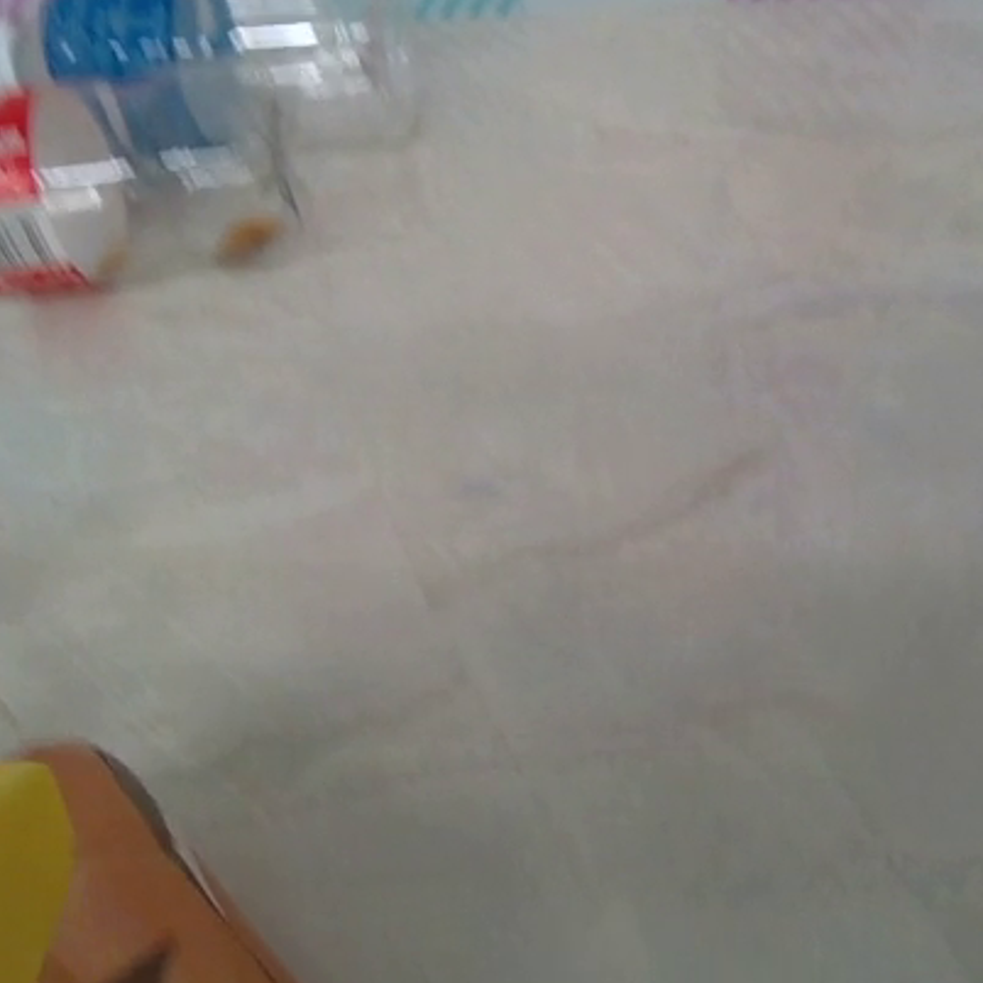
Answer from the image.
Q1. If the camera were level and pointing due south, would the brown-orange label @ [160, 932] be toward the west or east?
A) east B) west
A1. A)

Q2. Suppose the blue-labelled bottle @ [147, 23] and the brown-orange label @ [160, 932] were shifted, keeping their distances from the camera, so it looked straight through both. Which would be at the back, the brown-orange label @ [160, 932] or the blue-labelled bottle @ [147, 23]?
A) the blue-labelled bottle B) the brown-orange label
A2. A)

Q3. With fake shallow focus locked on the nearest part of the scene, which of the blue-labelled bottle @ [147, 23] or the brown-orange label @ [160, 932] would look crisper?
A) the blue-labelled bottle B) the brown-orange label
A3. B)

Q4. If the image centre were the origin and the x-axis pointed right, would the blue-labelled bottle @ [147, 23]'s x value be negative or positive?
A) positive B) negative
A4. B)

